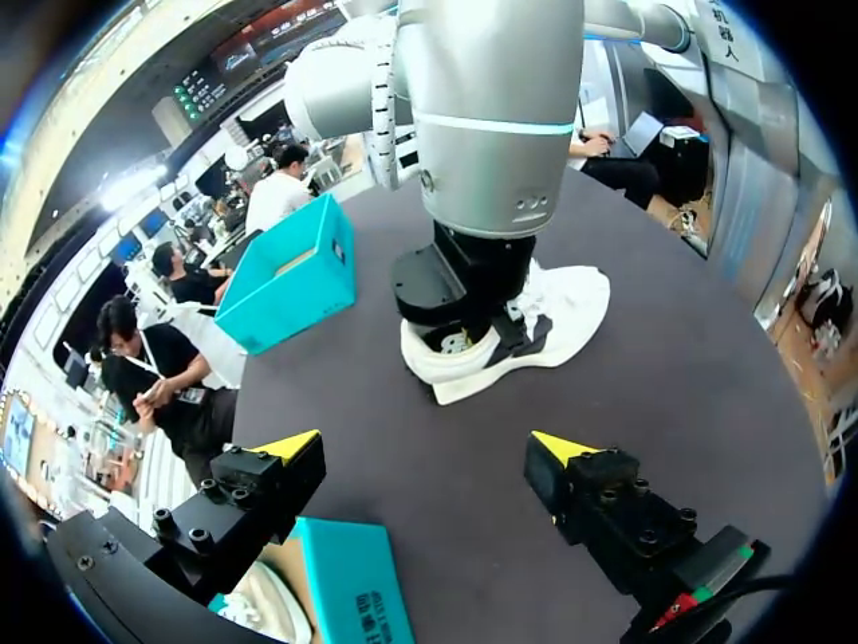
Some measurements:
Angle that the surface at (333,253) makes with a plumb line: 1°
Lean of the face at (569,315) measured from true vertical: 34°
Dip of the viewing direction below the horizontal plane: 47°
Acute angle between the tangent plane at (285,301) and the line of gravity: 1°
